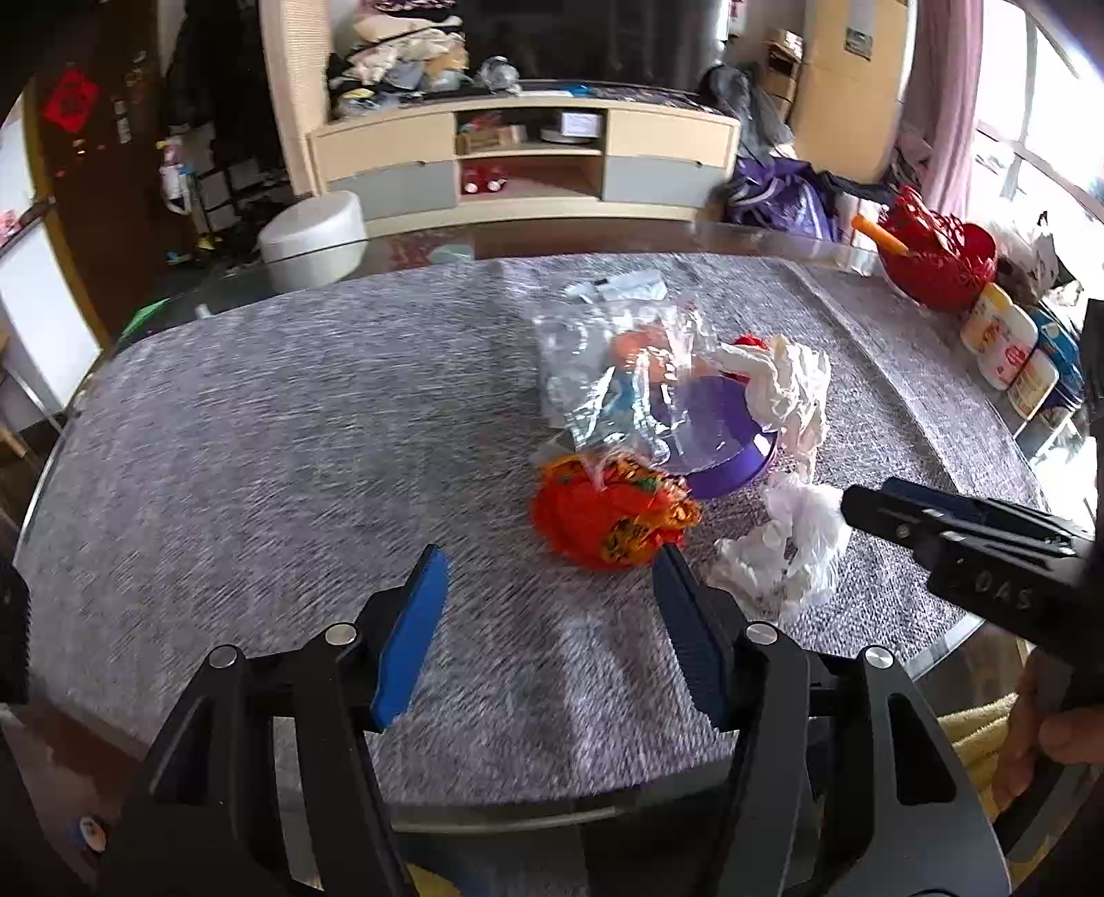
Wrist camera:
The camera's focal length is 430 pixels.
in this photo, which way does the crumpled white paper at (x=787, y=386) have to slide to end up at the grey mottled cloth at (x=275, y=449): right or left? -> left
With the white stool at (x=314, y=238) as the destination, does the crumpled orange-red wrapper at (x=611, y=515) travel closer to the camera or farther from the camera? -> farther
relative to the crumpled orange-red wrapper at (x=611, y=515), is the white stool at (x=314, y=238) down or up in the photo -> up
To get the white stool at (x=314, y=238) to the purple bowl at (x=717, y=441), which way does it have to go in the frame: down or up? -> down
Considering only the image's vertical axis, to reach the white stool at (x=314, y=238), which way does the grey mottled cloth at (x=275, y=449) need to move? -> up
Getting the crumpled orange-red wrapper at (x=611, y=515) to the grey mottled cloth at (x=275, y=449) means moving it which way on screen, right or left? -> left
